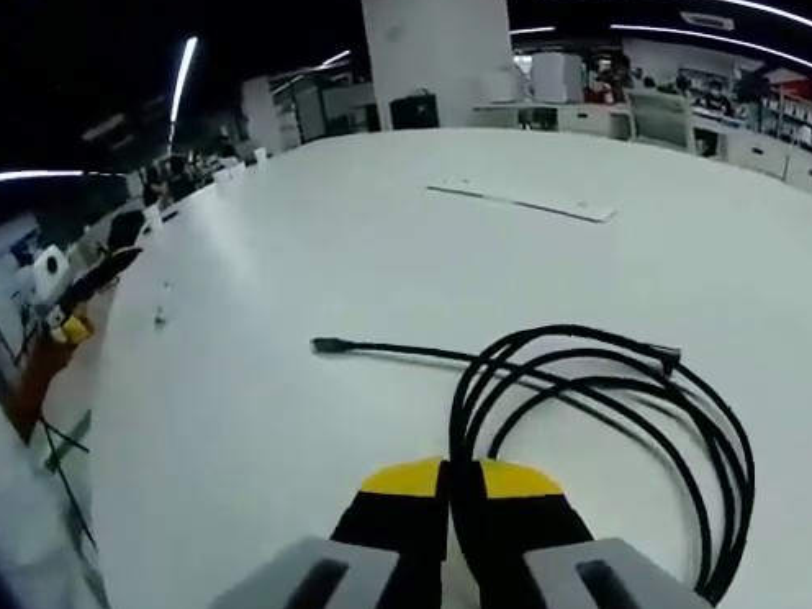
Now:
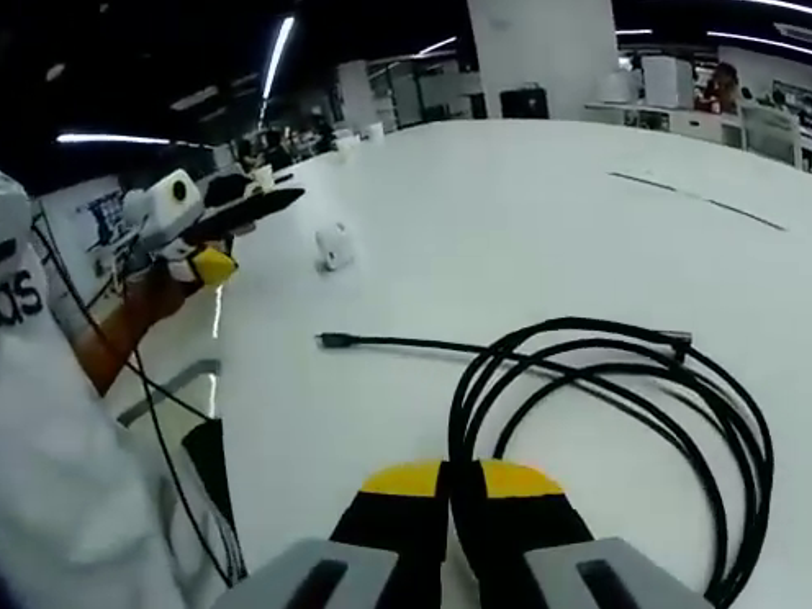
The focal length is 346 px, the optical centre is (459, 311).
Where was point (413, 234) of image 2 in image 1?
[226, 279]
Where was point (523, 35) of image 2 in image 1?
[415, 42]
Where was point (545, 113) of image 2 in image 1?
[435, 120]
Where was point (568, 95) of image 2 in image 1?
[459, 99]
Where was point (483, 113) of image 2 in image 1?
[377, 125]
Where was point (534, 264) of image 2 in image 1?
[291, 301]
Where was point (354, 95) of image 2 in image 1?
[258, 113]
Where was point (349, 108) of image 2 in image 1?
[254, 127]
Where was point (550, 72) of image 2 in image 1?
[441, 77]
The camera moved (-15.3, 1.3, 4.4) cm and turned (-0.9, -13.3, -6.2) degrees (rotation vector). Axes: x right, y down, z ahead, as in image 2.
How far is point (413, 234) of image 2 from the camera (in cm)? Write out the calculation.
Match in image 1: (226, 279)
Lens distortion: too large to triangulate
Depth by eye ≈ 39.8 cm
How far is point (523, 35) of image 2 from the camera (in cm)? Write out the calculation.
Match in image 1: (415, 42)
Lens distortion: too large to triangulate
Depth by eye ≈ 242.3 cm
